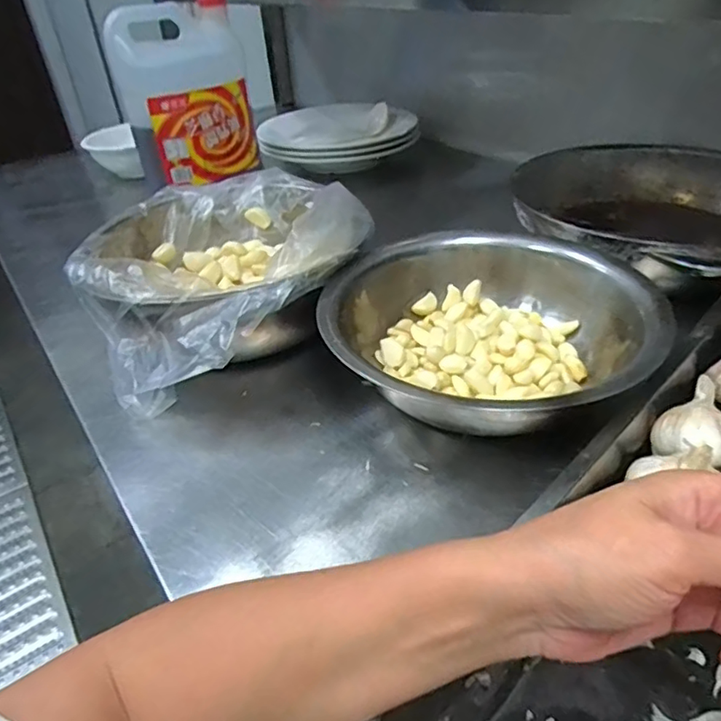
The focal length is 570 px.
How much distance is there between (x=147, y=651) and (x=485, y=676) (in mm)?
178

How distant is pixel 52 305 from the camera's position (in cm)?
72.5

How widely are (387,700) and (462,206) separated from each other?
1020 mm

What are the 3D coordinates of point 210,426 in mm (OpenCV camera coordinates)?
(-134, 59, 511)

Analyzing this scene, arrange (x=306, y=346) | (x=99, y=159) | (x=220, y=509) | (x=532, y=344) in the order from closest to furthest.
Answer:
(x=220, y=509) < (x=532, y=344) < (x=306, y=346) < (x=99, y=159)

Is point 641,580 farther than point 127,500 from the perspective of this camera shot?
No

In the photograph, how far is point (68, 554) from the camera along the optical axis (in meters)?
1.49

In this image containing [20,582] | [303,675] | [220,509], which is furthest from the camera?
[20,582]

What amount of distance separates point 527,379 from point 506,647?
29.3 centimetres

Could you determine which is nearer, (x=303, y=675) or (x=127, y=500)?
(x=303, y=675)

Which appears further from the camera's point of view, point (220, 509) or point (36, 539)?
point (36, 539)

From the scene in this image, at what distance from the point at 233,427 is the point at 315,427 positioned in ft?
0.24

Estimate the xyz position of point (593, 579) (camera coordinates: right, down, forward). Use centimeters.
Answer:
(8.5, 8.0, 20.9)

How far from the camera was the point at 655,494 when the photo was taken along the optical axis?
0.745ft

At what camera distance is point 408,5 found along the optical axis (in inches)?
43.40

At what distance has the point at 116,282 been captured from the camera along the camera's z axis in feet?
1.67

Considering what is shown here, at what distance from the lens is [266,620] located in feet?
0.88

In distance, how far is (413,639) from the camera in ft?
0.80

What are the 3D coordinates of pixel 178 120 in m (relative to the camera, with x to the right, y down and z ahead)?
(-0.268, -0.353, 0.843)

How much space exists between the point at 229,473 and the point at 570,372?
1.012 feet

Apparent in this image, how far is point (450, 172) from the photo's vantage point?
3.570 ft

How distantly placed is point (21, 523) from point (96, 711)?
1638 millimetres

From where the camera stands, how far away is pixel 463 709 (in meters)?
0.30
